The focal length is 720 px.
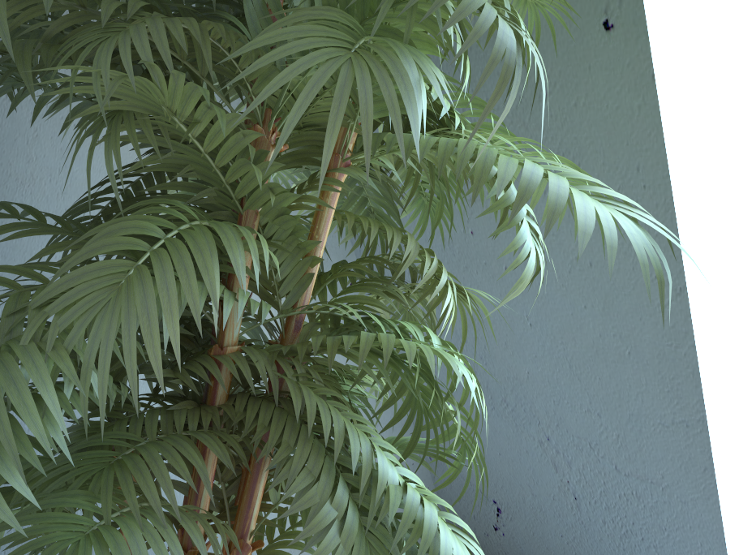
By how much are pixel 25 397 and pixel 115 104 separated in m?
0.30

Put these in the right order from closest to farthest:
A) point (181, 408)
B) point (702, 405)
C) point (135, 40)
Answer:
point (135, 40) → point (181, 408) → point (702, 405)

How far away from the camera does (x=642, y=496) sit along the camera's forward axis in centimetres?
192

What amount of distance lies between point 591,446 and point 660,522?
26 centimetres

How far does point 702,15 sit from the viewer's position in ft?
4.72

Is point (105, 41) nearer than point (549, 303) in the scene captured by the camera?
Yes

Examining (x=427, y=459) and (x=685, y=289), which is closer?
(x=685, y=289)

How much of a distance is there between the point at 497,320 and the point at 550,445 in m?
0.42

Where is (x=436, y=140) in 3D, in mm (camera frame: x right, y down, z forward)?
(64, -132, 698)

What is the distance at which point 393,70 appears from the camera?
1.72ft

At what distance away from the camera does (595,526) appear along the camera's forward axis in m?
2.13

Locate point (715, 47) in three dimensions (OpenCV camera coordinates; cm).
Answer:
(70, -47, 149)

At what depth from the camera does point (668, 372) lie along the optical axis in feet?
5.44

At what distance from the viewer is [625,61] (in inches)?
54.4

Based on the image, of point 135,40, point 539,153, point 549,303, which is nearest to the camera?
point 135,40

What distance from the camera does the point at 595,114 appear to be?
1481 millimetres

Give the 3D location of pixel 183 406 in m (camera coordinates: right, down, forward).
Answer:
(-0.21, 0.15, 0.82)

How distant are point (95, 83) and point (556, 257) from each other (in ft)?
4.36

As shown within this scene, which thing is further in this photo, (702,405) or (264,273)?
(702,405)

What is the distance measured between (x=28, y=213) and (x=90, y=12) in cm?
28

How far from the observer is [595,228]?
1614 mm

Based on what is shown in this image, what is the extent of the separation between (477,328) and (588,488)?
1.82 ft

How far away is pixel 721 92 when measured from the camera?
4.99 ft
